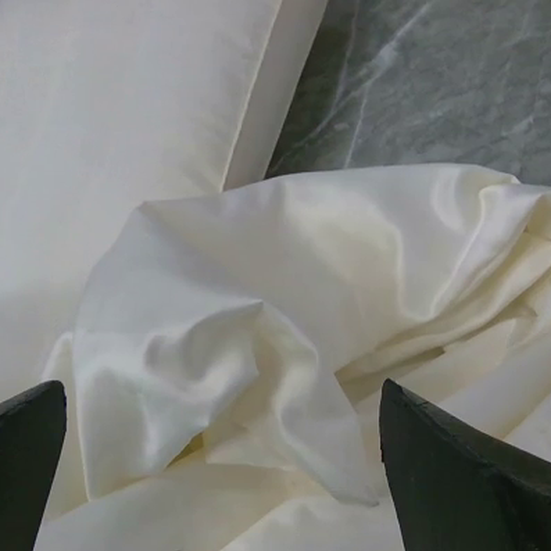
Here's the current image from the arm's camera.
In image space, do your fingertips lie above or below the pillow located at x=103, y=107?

The fingertips appear below the pillow located at x=103, y=107 in the camera image.

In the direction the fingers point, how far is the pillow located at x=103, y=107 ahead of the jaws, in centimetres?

23.6 centimetres ahead.

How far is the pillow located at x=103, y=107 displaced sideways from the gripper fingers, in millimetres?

80 millimetres left or so.

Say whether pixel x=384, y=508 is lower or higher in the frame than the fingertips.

In the frame, pixel x=384, y=508 appears lower than the fingertips.

